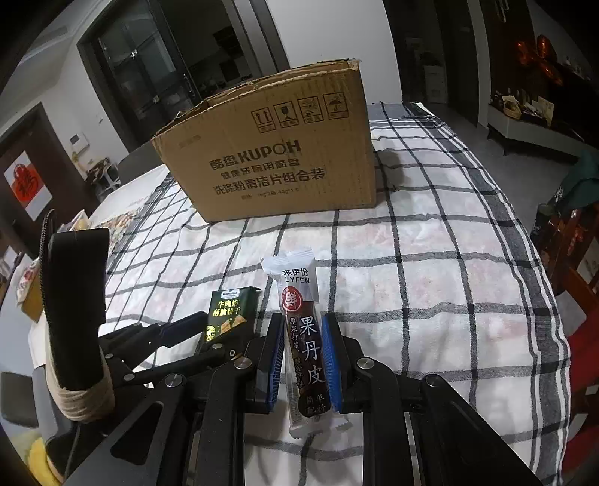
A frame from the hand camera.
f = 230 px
Let me know the depth of the point at (249,267).
=> 23.8 cm
Which one's further back, the point at (407,287) or the point at (222,144)?
=> the point at (222,144)
Based on this photo, what's the distance between the point at (178,364) and the point at (240,73)?
=> 406.3 cm
I'd like the distance from the camera to the point at (240,73).
=> 269.5 cm
How far back from the lens is the point at (276,168)?
=> 21.9 cm
Tell me which of the point at (178,364) and the point at (150,146) is more distant from the lens.
=> the point at (150,146)
Distance of the point at (407,287) relative to the point at (249,267)?
=> 15.6 cm
